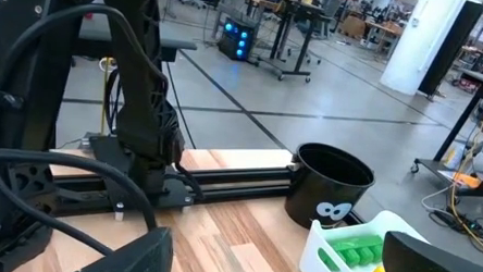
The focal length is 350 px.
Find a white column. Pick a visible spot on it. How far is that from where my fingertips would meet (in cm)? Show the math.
Where the fingertips would meet: pixel (280, 243), depth ≈ 10.9 cm
White column: pixel (440, 2), depth ≈ 498.7 cm
Ahead = object depth - fingertip depth = 498.7 - 10.9 = 487.8 cm
Right of the fingertips ≈ 275.5 cm
Down from the fingertips ≈ -258.4 cm
Total distance = √(ahead² + right² + down²) = √(487.8² + 275.5² + (-258.4)²) = 616.9 cm
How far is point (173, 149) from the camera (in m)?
0.506
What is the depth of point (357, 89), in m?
5.695
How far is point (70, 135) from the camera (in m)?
2.337
